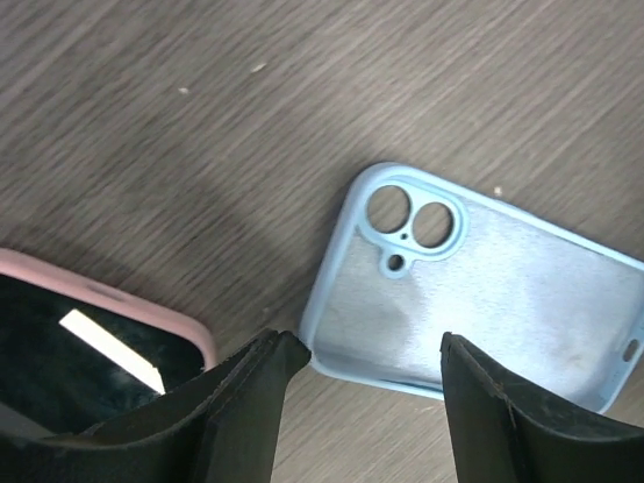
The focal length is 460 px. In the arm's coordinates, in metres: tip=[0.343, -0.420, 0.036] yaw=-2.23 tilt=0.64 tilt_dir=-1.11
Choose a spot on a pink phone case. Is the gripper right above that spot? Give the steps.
Pink phone case: at (16, 264)
Where the gripper would land: (351, 322)
Error right in the image ≈ -0.091 m
Error up in the image ≈ 0.032 m
Image right, in the arm's axes = (cos(yaw), sin(yaw)) = (cos(-2.23), sin(-2.23)) = (-0.612, -0.790)
Image up, in the arm's axes = (-sin(yaw), cos(yaw)) = (0.790, -0.612)
Move = error right · image right + error up · image up = -0.091 · (-0.612, -0.790) + 0.032 · (0.790, -0.612) = (0.081, 0.052) m
New position = tip + move = (0.343, -0.420) + (0.081, 0.052) = (0.424, -0.368) m
Distance to move = √(0.081² + 0.052²) = 0.096 m
Lined up (within 0.02 m)? 0.096 ≥ 0.02, so no
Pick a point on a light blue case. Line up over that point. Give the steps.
Light blue case: at (566, 311)
Where the gripper would land: (351, 322)
Error right in the image ≈ 0.095 m
Error up in the image ≈ -0.007 m, ignoring height (the point only appears above the landing spot because of the viewpoint)
Image right, in the arm's axes = (cos(yaw), sin(yaw)) = (cos(-2.23), sin(-2.23)) = (-0.612, -0.790)
Image up, in the arm's axes = (-sin(yaw), cos(yaw)) = (0.790, -0.612)
Move = error right · image right + error up · image up = 0.095 · (-0.612, -0.790) + (-0.007) · (0.790, -0.612) = (-0.064, -0.071) m
New position = tip + move = (0.343, -0.420) + (-0.064, -0.071) = (0.279, -0.491) m
Distance to move = √((-0.064)² + (-0.071)²) = 0.096 m
Already lined up (within 0.02 m)? 0.096 ≥ 0.02, so no
